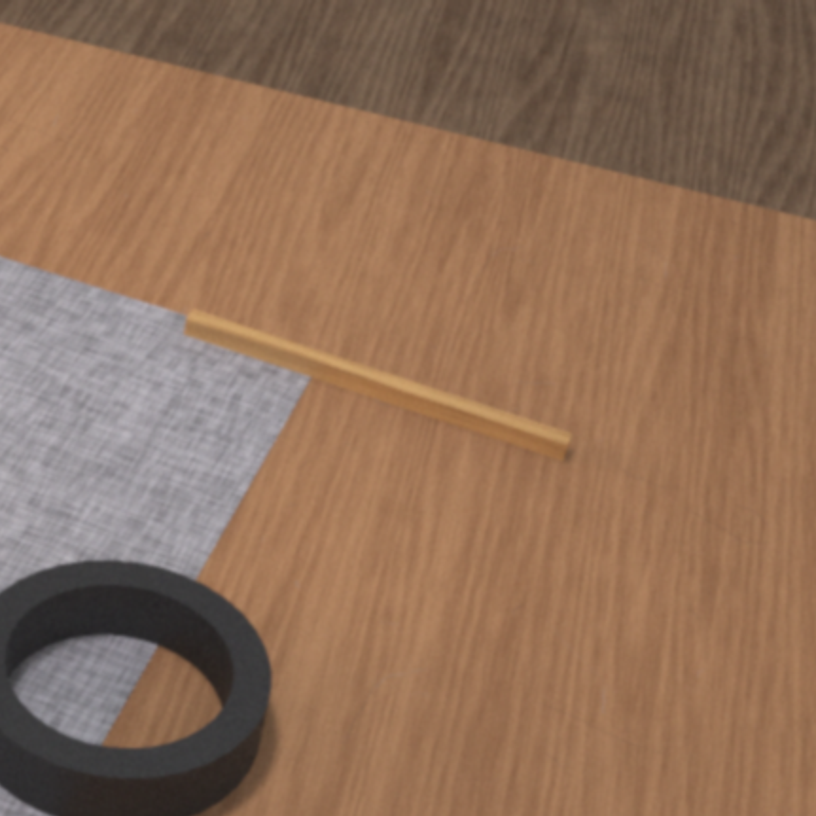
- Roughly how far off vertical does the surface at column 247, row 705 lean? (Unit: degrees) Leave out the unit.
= 90
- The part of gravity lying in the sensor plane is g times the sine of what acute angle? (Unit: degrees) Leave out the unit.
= 54
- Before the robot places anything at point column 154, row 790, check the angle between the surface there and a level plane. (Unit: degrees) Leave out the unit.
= 90
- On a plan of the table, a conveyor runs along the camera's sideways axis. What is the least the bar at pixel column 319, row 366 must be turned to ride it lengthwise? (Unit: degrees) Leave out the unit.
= 17
